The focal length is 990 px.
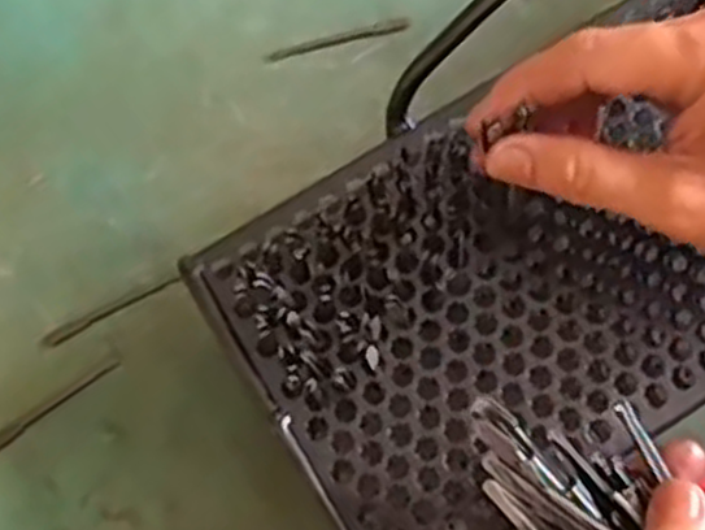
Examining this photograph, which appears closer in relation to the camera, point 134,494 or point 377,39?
point 134,494

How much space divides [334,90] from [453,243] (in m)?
0.125

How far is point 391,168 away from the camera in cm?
37.4

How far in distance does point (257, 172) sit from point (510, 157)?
0.171 metres

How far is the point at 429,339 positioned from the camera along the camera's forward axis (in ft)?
1.167

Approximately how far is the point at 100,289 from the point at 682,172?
0.263m

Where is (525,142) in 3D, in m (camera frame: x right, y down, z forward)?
(0.054, -0.038, 0.306)

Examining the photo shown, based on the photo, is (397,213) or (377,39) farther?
(377,39)

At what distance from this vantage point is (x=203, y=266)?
375 mm

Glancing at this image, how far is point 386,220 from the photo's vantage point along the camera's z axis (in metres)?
0.368

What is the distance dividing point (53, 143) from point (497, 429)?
263 millimetres

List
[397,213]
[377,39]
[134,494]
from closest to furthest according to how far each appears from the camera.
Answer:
[397,213]
[134,494]
[377,39]

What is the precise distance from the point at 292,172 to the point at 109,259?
9.0cm

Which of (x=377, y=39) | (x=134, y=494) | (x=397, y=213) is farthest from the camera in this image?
(x=377, y=39)

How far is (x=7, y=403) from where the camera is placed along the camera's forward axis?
1.413 ft

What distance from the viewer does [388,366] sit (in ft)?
1.162

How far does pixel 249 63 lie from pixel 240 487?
0.194m

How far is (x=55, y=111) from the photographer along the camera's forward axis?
0.469 meters

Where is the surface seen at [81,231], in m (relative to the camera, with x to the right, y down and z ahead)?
(-0.122, -0.015, 0.452)

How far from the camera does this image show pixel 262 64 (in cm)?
46.6

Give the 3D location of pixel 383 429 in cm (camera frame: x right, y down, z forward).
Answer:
(1.1, 5.7, 34.7)

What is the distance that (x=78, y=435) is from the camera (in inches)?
16.76
